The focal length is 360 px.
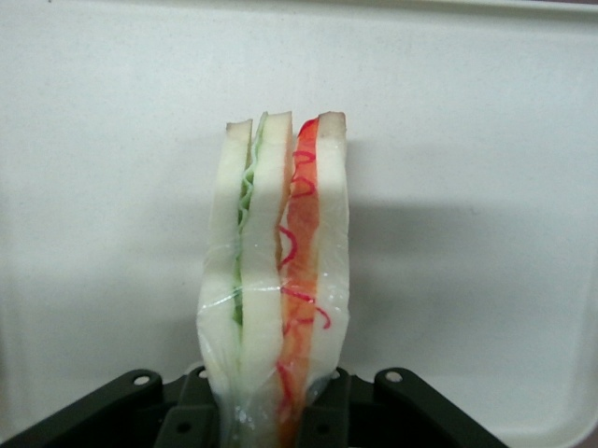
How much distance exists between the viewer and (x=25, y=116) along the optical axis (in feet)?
0.614

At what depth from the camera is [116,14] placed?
0.181 m

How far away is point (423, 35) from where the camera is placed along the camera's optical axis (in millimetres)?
193

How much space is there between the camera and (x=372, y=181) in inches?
8.11

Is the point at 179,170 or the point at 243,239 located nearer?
the point at 243,239

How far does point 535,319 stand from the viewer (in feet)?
0.765

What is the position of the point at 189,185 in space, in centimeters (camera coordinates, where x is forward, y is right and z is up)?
(20.1, -6.2, 2.4)

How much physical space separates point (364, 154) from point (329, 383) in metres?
0.130

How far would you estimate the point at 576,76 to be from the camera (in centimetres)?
20.3

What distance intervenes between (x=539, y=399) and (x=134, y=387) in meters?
0.263

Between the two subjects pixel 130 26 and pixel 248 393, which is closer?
pixel 248 393

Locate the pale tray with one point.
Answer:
[486, 140]

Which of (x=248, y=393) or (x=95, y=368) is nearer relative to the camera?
(x=248, y=393)

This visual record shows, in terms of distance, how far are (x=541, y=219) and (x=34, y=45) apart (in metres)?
0.295

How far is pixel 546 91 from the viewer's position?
0.668 feet

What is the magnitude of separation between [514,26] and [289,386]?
0.709 feet

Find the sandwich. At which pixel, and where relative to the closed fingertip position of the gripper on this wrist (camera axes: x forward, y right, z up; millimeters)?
(276, 280), offset (-46, 4, 36)

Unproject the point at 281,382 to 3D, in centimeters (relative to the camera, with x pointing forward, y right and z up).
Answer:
(10.4, -0.6, -4.4)

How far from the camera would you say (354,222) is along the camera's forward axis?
210 mm
